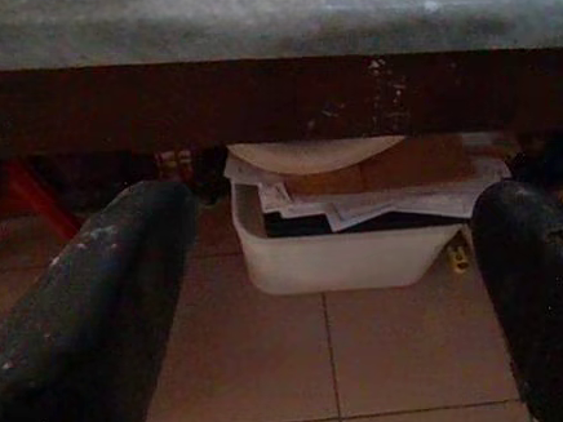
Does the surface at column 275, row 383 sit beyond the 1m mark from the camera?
no
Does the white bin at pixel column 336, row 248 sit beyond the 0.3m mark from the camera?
yes
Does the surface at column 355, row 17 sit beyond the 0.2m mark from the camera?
no
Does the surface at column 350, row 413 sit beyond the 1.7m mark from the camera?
no
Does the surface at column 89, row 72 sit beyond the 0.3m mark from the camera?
no
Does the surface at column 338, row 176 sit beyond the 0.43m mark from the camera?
yes
